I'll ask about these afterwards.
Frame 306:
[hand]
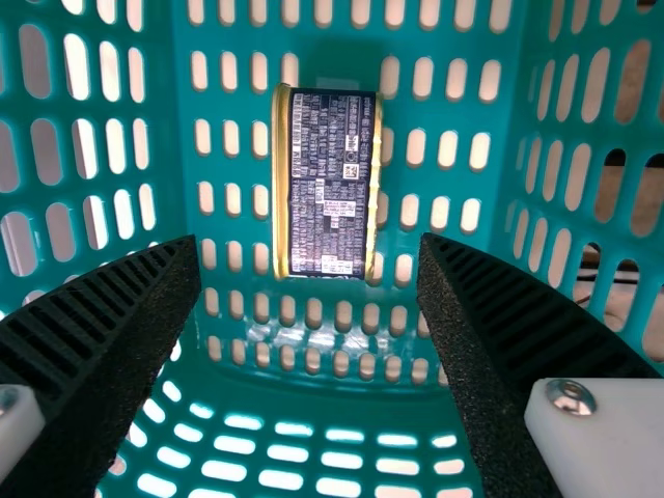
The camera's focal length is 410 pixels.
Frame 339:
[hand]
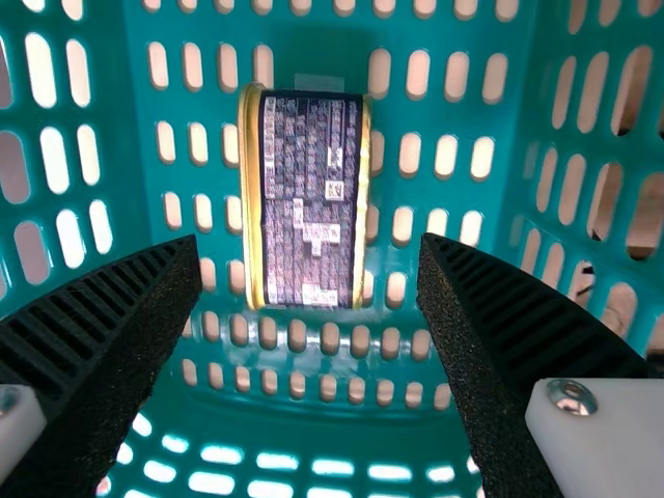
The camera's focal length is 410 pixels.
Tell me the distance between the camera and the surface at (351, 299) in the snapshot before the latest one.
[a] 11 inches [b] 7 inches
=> [a] 11 inches
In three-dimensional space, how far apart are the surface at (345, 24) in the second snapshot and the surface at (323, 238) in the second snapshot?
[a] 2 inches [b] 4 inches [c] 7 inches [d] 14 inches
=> [b] 4 inches
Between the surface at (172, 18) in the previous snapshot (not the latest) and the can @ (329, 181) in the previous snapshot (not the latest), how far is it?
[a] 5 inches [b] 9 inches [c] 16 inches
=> [a] 5 inches
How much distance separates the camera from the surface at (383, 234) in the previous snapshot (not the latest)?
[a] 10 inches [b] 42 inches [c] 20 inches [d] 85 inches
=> [a] 10 inches
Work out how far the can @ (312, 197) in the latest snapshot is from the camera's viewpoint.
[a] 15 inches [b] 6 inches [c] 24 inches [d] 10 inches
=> [b] 6 inches
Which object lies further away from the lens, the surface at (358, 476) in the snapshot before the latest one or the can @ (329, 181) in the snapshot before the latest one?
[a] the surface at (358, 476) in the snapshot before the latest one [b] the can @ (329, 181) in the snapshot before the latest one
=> [a] the surface at (358, 476) in the snapshot before the latest one
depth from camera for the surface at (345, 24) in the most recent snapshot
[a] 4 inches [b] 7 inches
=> [b] 7 inches
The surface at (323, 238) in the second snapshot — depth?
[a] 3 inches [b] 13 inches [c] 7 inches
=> [c] 7 inches
